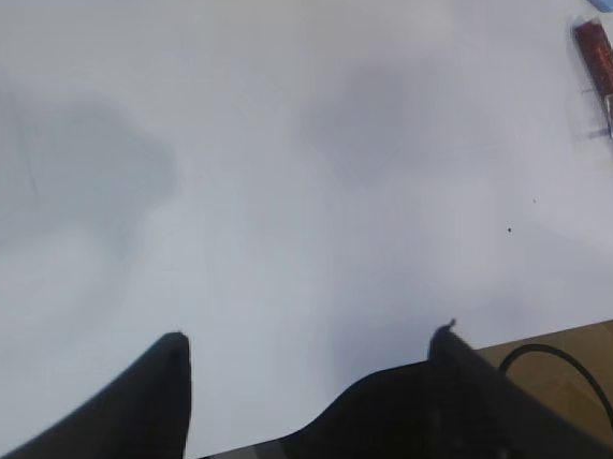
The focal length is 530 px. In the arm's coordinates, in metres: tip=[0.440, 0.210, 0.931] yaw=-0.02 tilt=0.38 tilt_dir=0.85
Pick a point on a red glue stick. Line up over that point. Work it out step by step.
Red glue stick: pixel (611, 79)
Spot straight below the gripper: (226, 261)
Offset right in the image ≈ 0.230 m
Offset up in the image ≈ 0.106 m
Image right, in the arm's axes = (cos(yaw), sin(yaw)) = (cos(-0.02), sin(-0.02)) = (1.000, -0.020)
Image up, in the arm's axes = (-sin(yaw), cos(yaw)) = (0.020, 1.000)
Move = offset right × image right + offset up × image up = 0.230 × (1.000, -0.020) + 0.106 × (0.020, 1.000) = (0.232, 0.101) m
Target = tip + move = (0.440, 0.210) + (0.232, 0.101) = (0.672, 0.311) m
Distance to move = √(0.232² + 0.101²) = 0.253 m
Lined up before moving (within 0.02 m)? 0.253 ≥ 0.02, so no
